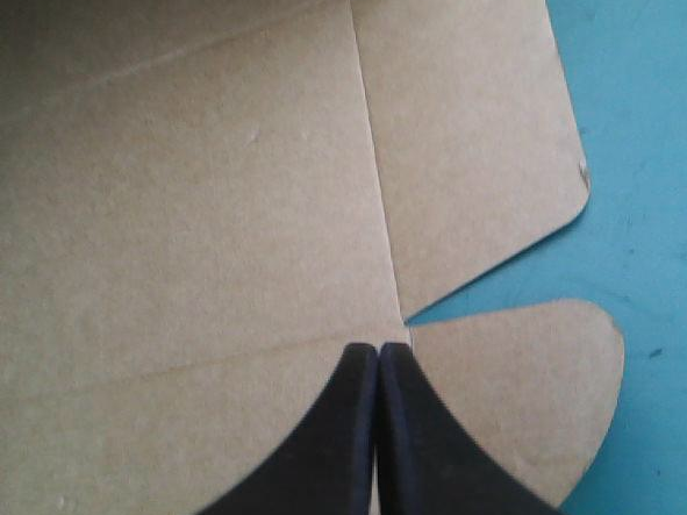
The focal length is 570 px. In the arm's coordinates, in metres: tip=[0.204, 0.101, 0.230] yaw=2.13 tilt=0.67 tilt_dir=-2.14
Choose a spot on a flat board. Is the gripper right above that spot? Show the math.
Flat board: pixel (174, 214)
Spot straight below the gripper: (473, 379)
Error right in the picture: about -0.164 m
Error up in the picture: about 0.085 m
Picture right, in the arm's axes = (cos(yaw), sin(yaw)) = (cos(2.13), sin(2.13)) = (-0.531, 0.848)
Picture up, in the arm's axes = (-sin(yaw), cos(yaw)) = (-0.848, -0.531)
Move = error right * picture right + error up * picture up = -0.164 * (-0.531, 0.848) + 0.085 * (-0.848, -0.531) = (0.015, -0.184) m
New position = tip + move = (0.204, 0.101) + (0.015, -0.184) = (0.219, -0.083) m
Distance to move = sqrt(0.015^2 + (-0.184)^2) = 0.185 m
Lined up (within 0.02 m)? 0.185 >= 0.02, so no
